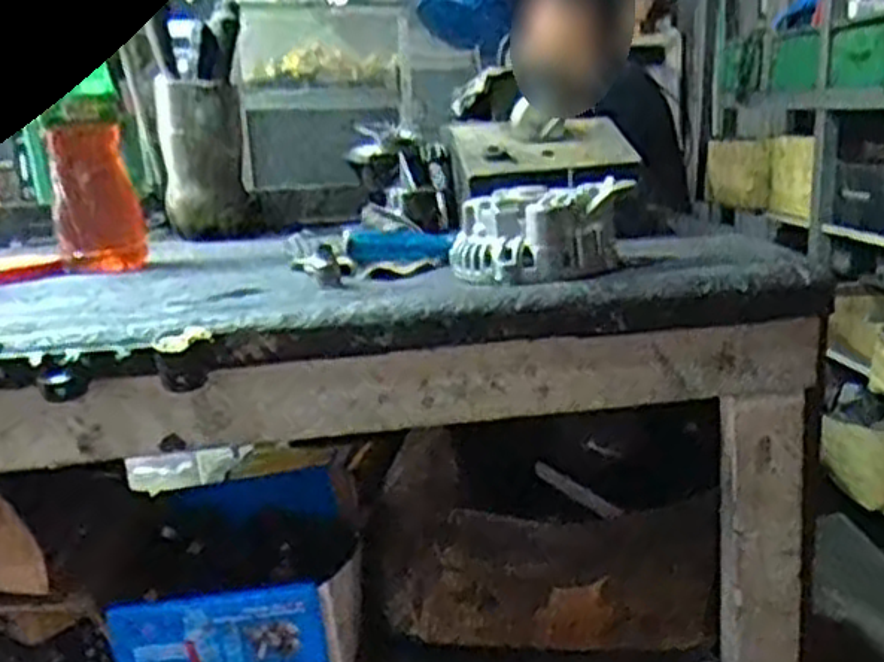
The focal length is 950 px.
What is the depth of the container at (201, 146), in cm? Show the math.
Edges: (193, 79), (210, 239)
True size ~ 19.2 cm
Apparent size = sqrt((210 - 193)**2 + (239 - 79)**2) = 161 px
Distance = focal length * true size / apparent size = 950 * 19.2 / 161 = 113.3 cm
